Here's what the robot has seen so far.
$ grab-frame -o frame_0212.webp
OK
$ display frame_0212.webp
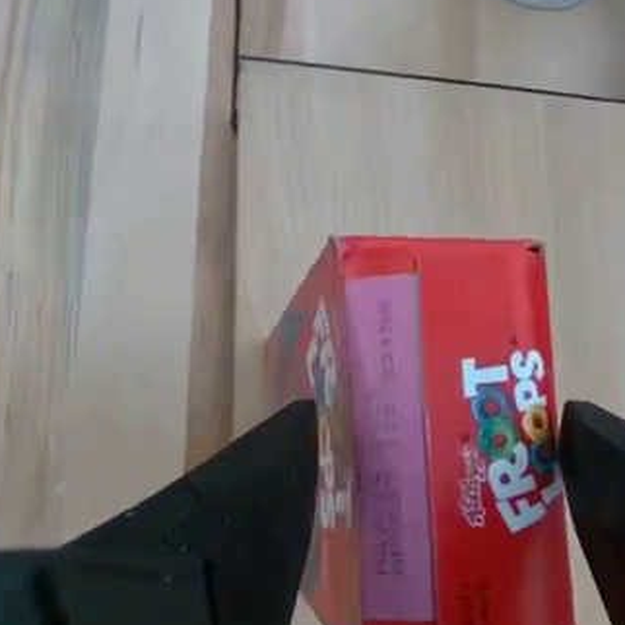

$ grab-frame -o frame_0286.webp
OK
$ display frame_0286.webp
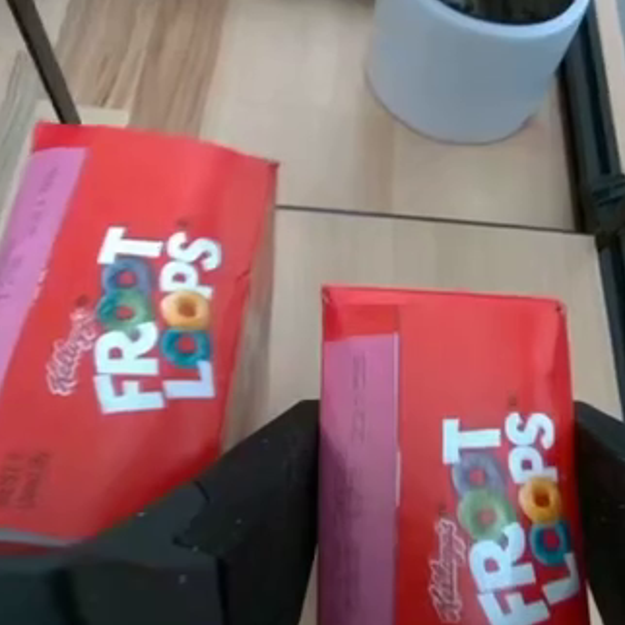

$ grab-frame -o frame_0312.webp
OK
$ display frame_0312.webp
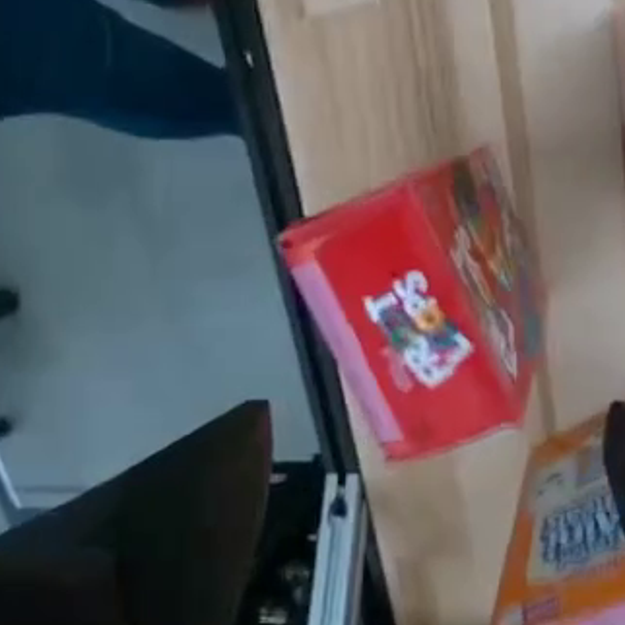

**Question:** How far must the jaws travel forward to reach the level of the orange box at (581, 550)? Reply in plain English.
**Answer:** Along where the gripper points, the separation between its tips and the orange box at (581, 550) is 6.7 centimeters.

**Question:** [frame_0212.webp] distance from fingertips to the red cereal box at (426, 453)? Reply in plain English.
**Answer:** Measured at the fingertips, my distance to the red cereal box at (426, 453) is 1.5 centimeters.

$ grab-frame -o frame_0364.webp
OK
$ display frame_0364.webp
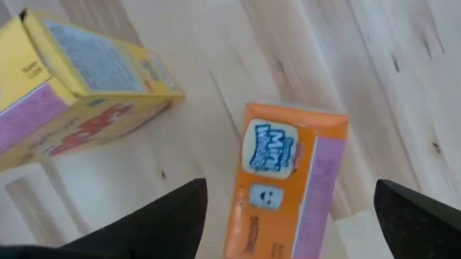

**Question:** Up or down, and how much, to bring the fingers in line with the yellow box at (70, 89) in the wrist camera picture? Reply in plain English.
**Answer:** Seen from the wrist camera, the yellow box at (70, 89) sits off the gripper axis vertically, at 3.5 centimeters up.

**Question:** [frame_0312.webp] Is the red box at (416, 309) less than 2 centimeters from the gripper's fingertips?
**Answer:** no

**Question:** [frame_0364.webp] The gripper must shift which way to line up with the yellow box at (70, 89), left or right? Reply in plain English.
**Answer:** The yellow box at (70, 89) lies to the gripper's left.

